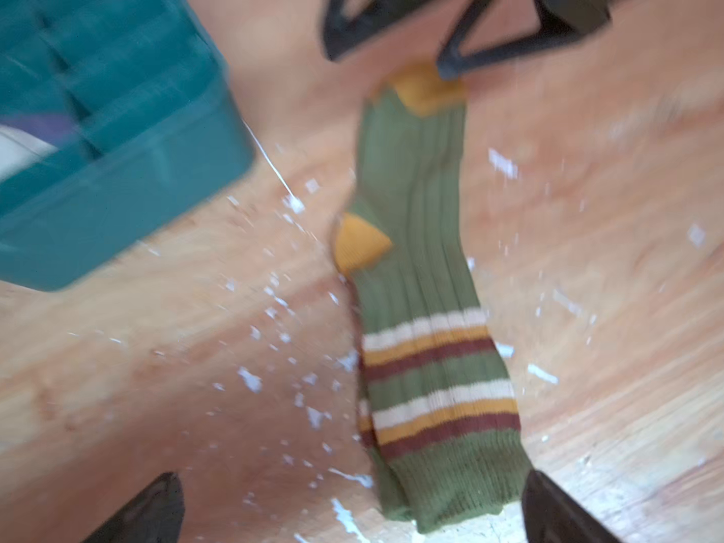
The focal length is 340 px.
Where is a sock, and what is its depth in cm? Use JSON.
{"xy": [439, 389], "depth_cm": 22.4}
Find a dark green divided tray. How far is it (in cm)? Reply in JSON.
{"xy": [121, 64], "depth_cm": 29.2}
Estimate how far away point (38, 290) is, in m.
0.282
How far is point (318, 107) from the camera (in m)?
0.325
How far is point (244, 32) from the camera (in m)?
0.371
